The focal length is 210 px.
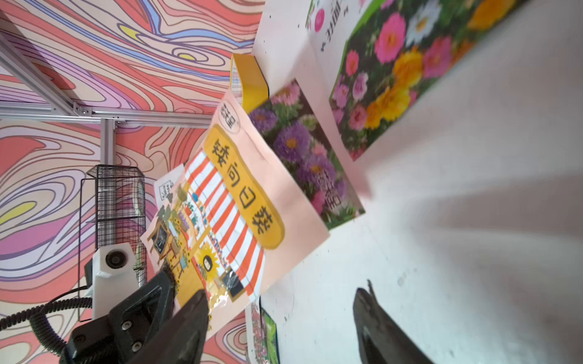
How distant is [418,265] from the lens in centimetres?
11.5

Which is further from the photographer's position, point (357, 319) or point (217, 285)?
point (217, 285)

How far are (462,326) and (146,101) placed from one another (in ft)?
2.57

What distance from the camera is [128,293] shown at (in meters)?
0.23

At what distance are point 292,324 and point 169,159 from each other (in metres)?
0.62

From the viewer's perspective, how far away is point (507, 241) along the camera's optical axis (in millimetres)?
82

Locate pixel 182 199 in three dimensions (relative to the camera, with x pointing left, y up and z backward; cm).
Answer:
(9.4, -1.4, -17.3)

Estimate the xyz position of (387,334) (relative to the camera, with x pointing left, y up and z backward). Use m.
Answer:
(-0.031, -0.046, -0.068)

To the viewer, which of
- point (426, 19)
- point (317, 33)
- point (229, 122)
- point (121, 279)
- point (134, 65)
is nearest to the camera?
point (426, 19)

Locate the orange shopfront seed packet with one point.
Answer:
(226,203)

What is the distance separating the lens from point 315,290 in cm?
22.1

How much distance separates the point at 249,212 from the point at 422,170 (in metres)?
0.10

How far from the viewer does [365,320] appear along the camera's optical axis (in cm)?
8.2

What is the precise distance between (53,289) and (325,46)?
0.82 metres

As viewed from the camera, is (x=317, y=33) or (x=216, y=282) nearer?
(x=216, y=282)

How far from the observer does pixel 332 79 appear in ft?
0.59

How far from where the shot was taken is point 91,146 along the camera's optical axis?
0.59 metres

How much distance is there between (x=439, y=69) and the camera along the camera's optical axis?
0.10 metres
